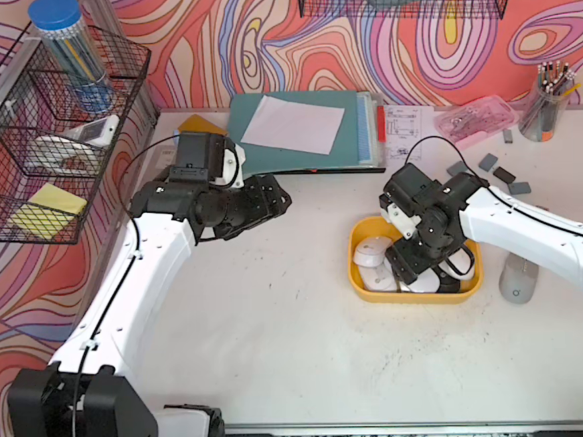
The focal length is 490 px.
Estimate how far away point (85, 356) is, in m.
0.420
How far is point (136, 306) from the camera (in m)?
0.458
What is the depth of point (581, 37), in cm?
112.2
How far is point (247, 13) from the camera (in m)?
1.060
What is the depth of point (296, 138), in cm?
112.3
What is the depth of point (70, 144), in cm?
70.9
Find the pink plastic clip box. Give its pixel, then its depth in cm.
(469, 122), 119.5 cm
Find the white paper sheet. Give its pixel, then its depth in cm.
(282, 124), 116.6 cm
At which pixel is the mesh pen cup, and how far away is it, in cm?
(539, 121), 114.5 cm
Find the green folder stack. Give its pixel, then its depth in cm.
(359, 144), 112.4 cm
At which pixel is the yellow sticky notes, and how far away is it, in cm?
(51, 209), 64.1 cm
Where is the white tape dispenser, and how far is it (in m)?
(76, 149), 0.718 m
